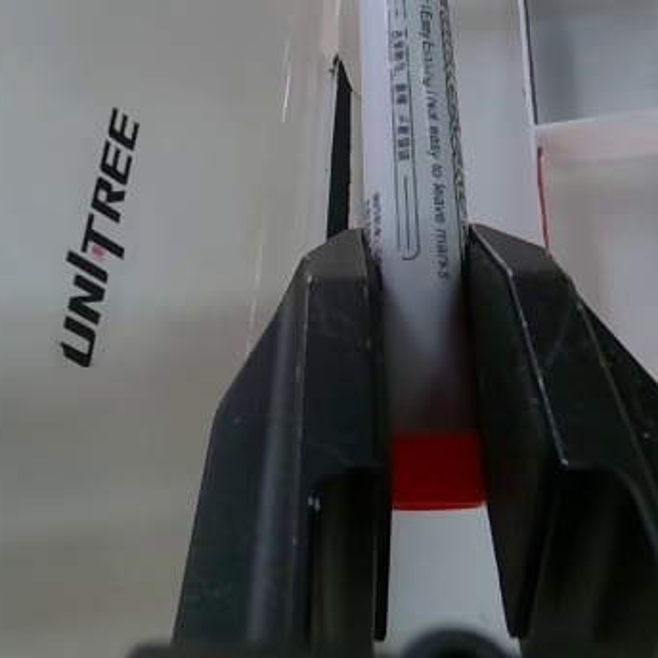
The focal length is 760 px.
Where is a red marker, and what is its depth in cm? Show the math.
Location: (412, 119)
Edge pixels: (361, 134), (457, 128)
Size in pixels = √((457 − 361)² + (134 − 128)²) = 96 px
Physical size ≈ 1.2 cm
Distance from the camera = focal length × physical size ÷ size in pixels = 760 × 1.2 ÷ 96 = 9.5 cm
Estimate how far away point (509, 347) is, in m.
0.071
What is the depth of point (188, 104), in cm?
16.7
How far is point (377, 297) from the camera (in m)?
0.085
